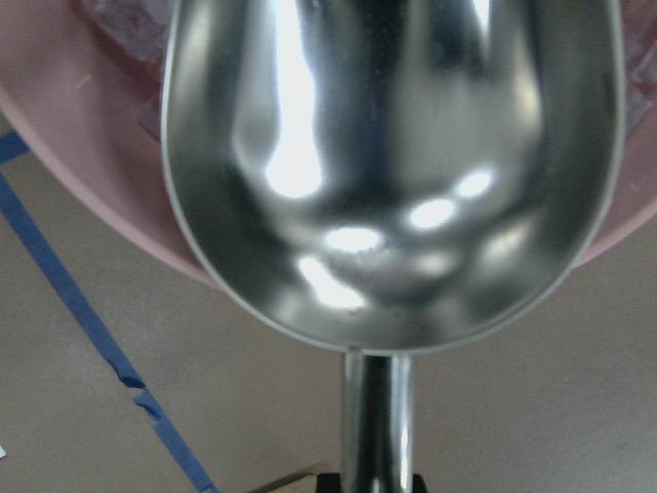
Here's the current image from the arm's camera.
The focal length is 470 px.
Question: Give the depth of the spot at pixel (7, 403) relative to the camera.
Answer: 23.8 cm

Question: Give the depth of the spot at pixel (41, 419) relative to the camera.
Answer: 24.2 cm

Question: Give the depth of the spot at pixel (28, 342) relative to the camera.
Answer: 22.8 cm

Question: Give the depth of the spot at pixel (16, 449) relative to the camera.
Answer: 24.7 cm

